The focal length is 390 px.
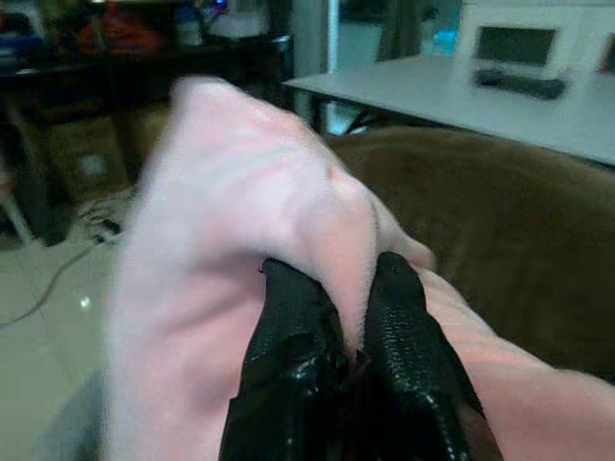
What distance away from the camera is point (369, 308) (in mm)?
68

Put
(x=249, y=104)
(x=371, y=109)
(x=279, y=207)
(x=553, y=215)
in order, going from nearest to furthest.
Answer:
(x=279, y=207)
(x=249, y=104)
(x=553, y=215)
(x=371, y=109)

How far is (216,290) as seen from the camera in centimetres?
11.0

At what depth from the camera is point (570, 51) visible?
40.40 inches

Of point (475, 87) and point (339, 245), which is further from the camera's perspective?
point (475, 87)

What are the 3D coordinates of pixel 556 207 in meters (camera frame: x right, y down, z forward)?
(0.306, -0.022, 0.479)

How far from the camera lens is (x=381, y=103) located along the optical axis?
0.815 meters

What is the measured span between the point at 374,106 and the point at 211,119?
2.242ft

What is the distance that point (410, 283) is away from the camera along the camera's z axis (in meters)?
0.071

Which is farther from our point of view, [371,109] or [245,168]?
[371,109]

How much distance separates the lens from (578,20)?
38.96 inches

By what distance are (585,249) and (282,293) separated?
1.625 ft

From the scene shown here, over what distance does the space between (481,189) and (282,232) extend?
0.522 meters

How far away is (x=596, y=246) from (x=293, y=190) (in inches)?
18.78

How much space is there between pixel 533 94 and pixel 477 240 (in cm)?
50.5

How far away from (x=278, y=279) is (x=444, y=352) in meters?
0.033

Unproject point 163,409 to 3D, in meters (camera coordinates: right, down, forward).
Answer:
(-0.040, 0.051, 0.108)

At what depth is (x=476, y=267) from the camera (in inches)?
20.78

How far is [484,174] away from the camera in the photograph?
547mm

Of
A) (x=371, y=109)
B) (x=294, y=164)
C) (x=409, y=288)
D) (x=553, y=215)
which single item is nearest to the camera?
(x=409, y=288)

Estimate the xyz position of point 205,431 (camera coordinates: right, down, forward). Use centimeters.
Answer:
(-2.7, 5.3, 10.1)

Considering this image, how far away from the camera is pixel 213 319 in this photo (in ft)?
0.359

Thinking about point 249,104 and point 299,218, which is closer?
point 299,218
